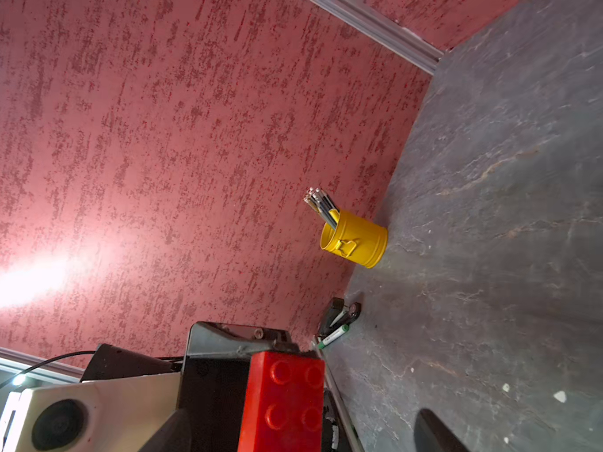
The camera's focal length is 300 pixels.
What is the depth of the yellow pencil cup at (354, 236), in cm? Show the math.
Real size: about 8.2 cm
Edge pixels: (346, 258), (362, 219)
Apparent size = sqrt((362 - 346)^2 + (258 - 219)^2) = 42 px
Distance from the camera = focal length * real size / apparent size = 300 * 8.2 / 42 = 58.6 cm
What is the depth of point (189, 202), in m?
0.72
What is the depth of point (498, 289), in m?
0.34
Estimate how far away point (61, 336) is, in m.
0.76
